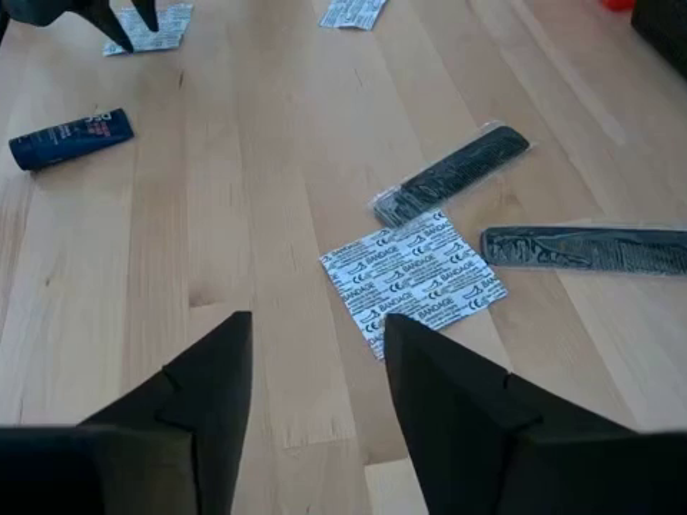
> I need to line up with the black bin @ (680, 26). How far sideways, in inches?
10.9 in right, more or less.
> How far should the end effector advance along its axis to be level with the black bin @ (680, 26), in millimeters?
Something like 274 mm.
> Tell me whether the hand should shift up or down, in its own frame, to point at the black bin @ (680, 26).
It's up.
